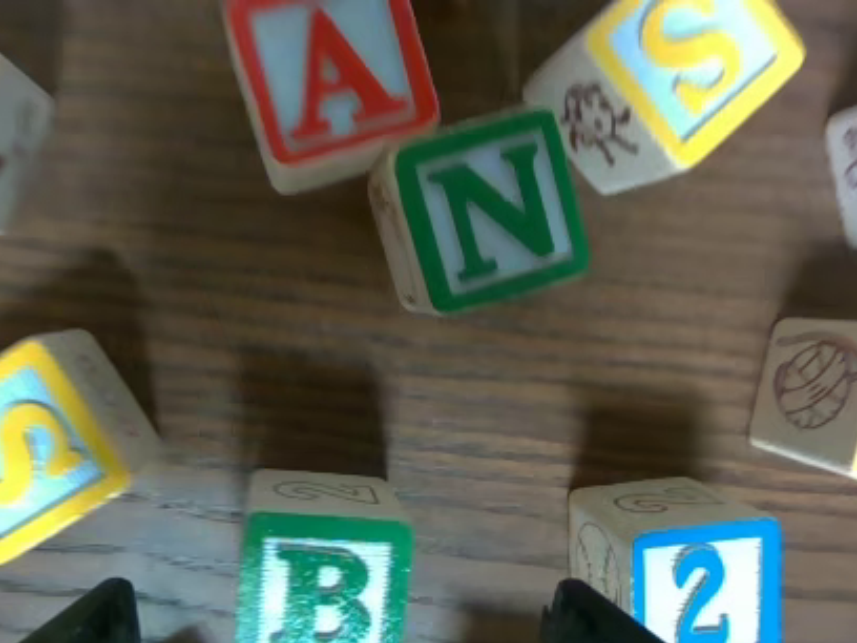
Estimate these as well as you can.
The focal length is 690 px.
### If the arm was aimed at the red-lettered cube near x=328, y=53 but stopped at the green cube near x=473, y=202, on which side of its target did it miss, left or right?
Right.

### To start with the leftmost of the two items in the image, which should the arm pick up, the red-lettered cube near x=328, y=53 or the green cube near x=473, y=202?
The red-lettered cube.

